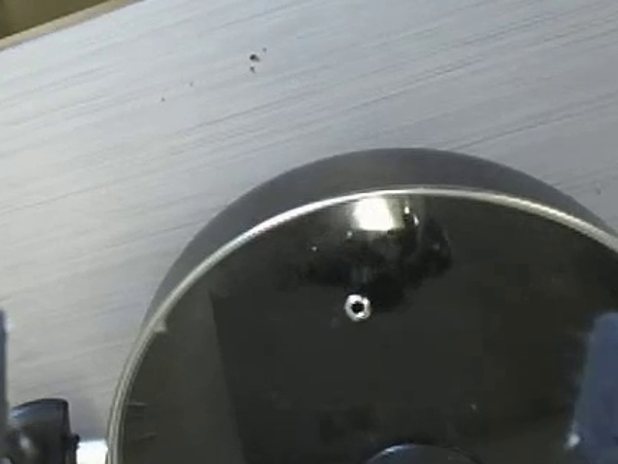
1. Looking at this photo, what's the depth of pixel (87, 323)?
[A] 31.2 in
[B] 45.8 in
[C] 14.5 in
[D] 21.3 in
D
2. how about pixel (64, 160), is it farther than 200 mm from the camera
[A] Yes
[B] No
A
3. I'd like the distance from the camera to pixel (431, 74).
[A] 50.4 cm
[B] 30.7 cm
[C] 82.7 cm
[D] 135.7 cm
A
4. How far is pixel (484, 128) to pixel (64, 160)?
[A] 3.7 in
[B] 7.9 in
B
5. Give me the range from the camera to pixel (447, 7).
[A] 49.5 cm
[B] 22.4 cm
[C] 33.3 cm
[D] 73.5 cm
A
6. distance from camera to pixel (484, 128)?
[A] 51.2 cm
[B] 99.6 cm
A
